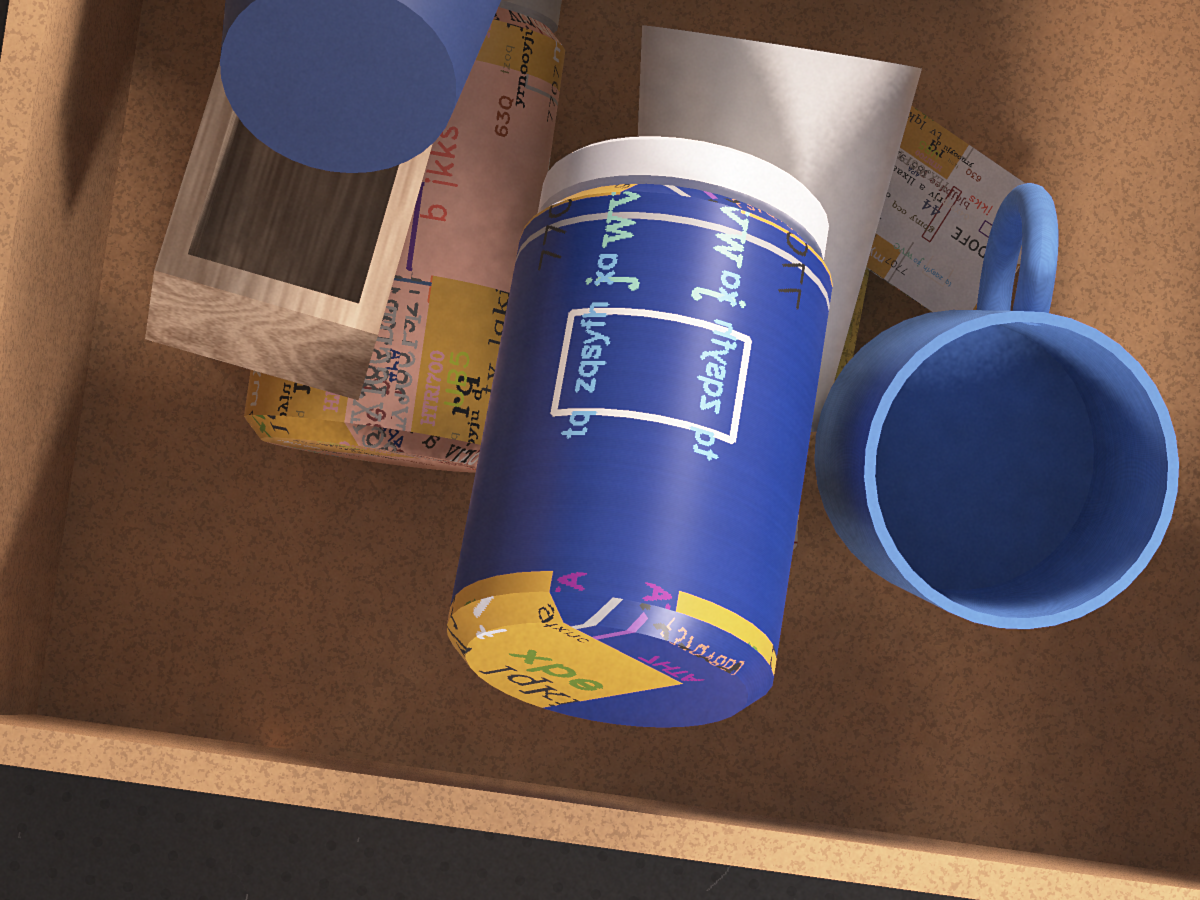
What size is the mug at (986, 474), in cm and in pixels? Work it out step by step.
True span ≈ 9.3 cm
Endpoints: (887, 579), (1114, 341)
Span in the image = √((1114 − 887)² + (579 − 341)²) = 329 px
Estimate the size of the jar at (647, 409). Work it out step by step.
True span ≈ 16.0 cm
Endpoints: (599, 721), (689, 139)
Span in the image = √((689 − 599)² + (721 − 139)²) = 589 px
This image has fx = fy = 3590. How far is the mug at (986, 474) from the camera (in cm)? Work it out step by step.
Depth = focal length × true span / span in the image = 3590 × 9.3 / 329 = 101.5 cm
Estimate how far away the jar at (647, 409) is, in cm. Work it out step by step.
Depth = focal length × true span / span in the image = 3590 × 16.0 / 589 = 97.5 cm
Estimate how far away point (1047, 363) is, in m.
1.068
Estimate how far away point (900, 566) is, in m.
0.972
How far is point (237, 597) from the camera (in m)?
1.140
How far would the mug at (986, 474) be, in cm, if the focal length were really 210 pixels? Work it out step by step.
Depth = focal length × true span / span in the image = 210 × 9.3 / 329 = 5.9 cm
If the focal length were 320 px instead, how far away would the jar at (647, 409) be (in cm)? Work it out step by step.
Depth = focal length × true span / span in the image = 320 × 16.0 / 589 = 8.7 cm
